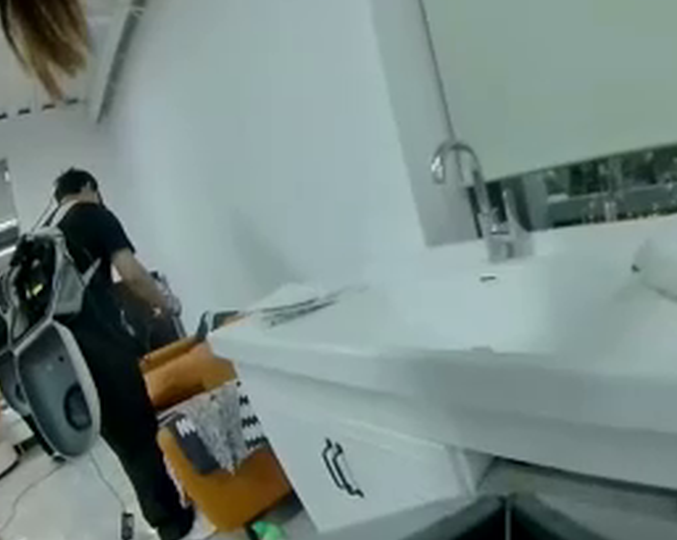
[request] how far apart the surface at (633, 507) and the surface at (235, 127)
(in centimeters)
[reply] 178.0 centimeters.
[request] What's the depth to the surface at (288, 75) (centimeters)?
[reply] 129.4 centimeters.
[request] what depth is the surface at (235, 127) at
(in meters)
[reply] 1.686 meters.
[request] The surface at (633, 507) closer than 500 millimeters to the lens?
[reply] Yep.
